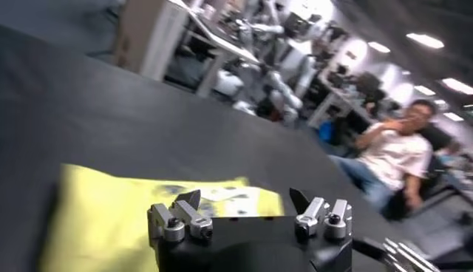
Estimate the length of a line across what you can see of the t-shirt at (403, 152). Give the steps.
Physical size ≈ 44.2 cm
Edge pixels: (381, 179), (418, 134)
Apparent size = √((418 − 381)² + (179 − 134)²) = 58 px
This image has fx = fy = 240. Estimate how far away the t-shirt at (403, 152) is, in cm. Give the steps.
Distance = focal length × physical size / apparent size = 240 × 44.2 / 58 = 182.9 cm
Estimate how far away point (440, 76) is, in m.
4.763
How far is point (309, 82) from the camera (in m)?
2.020
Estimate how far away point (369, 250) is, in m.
0.313
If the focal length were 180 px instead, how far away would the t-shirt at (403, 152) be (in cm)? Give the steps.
Distance = focal length × physical size / apparent size = 180 × 44.2 / 58 = 137.2 cm
